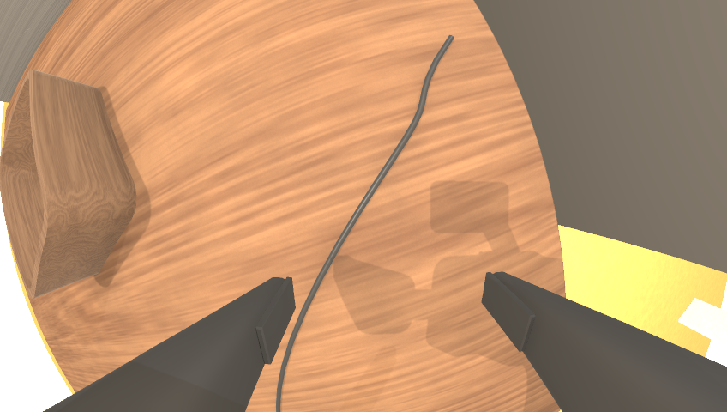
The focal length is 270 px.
### In the wrist image, what vertical offset does the bin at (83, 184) have from the end effector's pointing axis? Answer in meters. Tell me briefly.
Approximately 0.045 metres up.

### Calculate the tool-frame translation, excluding approach, that aligns the gripper with the point at (398, 385). Answer in meters. Tell me briefly.
Slide 0.013 metres to the right and 0.100 metres down.

### Determine if the end effector, advanced 0.089 metres along its pointing direction, would still be short of the point at (398, 385).
No.

### From where the fingers are now, what move reaches the point at (174, 131)? Give all three directions. Answer in meters. Answer in a sentence.
You'd move 0.137 metres to the left, 0.073 metres up and 0.060 metres forward.

### What direction, left or right, puts the gripper in line with the bin? Tell me briefly.
It's left for the bin.

### In which direction and by how much should the end effector translate sideways to align with the point at (363, 250)? Answer in meters. Tell me briefly.
Probably 0.010 metres to the left.

